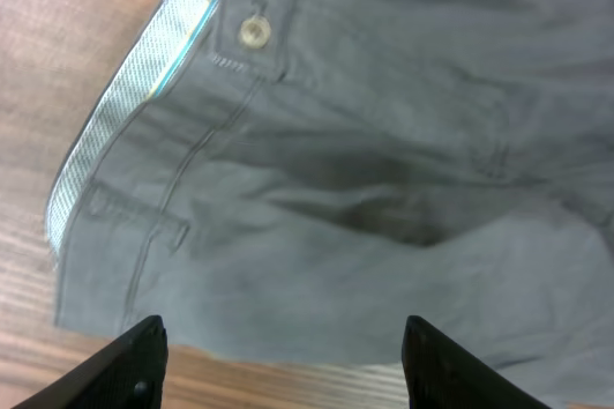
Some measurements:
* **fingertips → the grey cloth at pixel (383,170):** 17.4 cm
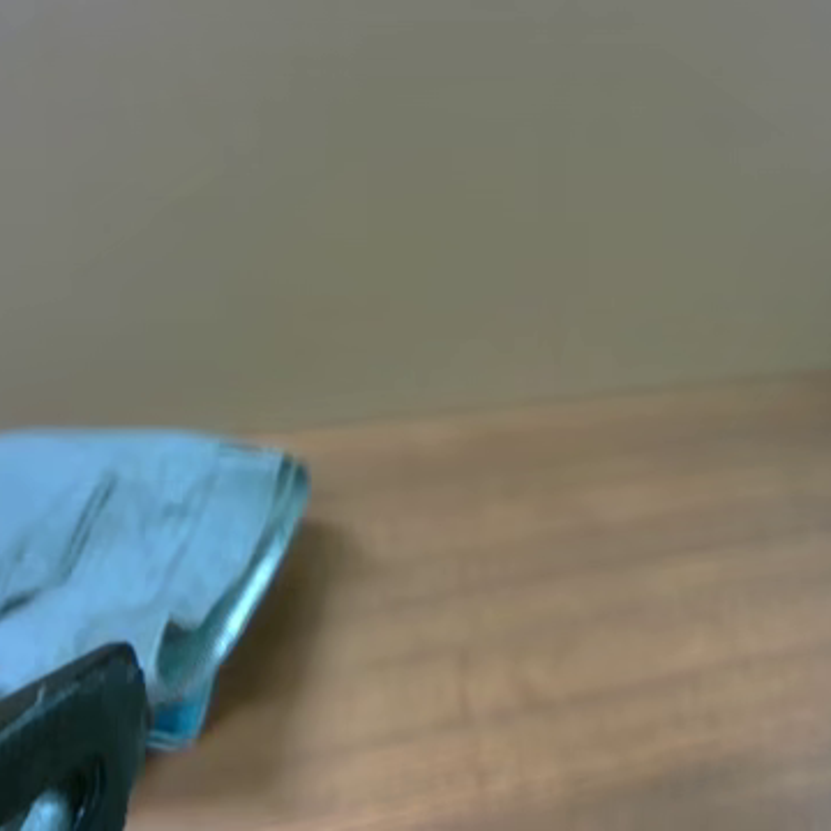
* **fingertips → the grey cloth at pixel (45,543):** 42.3 cm
